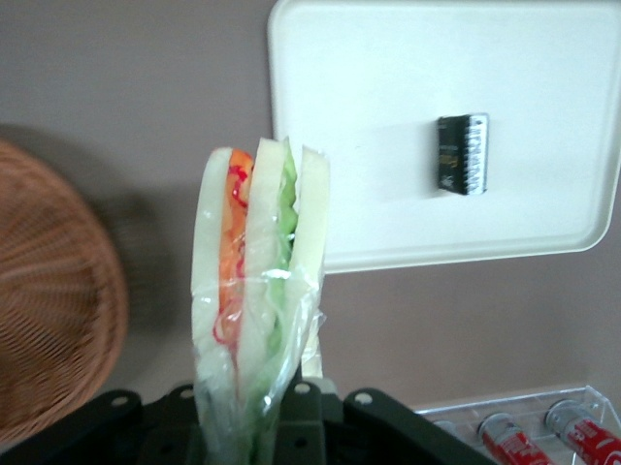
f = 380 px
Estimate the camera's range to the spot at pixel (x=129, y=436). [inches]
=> Somewhere near 3.8 in.
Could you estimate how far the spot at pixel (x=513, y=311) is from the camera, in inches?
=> 18.0 in.
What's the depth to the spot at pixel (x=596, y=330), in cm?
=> Estimated at 48.1 cm.
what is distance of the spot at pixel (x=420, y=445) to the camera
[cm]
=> Estimated at 9.2 cm.
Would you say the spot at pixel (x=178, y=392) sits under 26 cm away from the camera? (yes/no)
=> yes
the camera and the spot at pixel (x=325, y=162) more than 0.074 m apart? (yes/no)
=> yes
